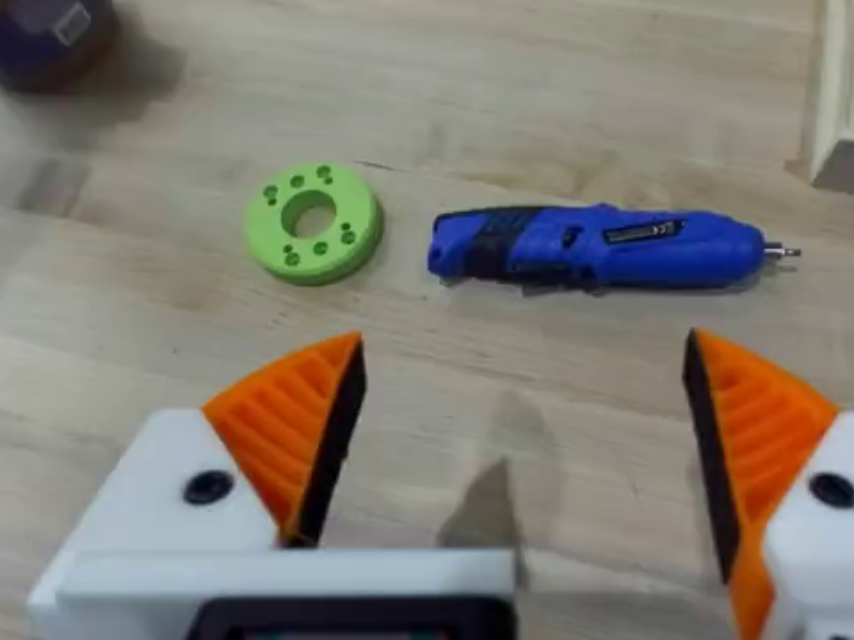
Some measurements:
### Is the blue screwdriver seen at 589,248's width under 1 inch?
No.

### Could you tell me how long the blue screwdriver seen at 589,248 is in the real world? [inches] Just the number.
8.7

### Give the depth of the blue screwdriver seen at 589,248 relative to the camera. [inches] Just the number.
15.3

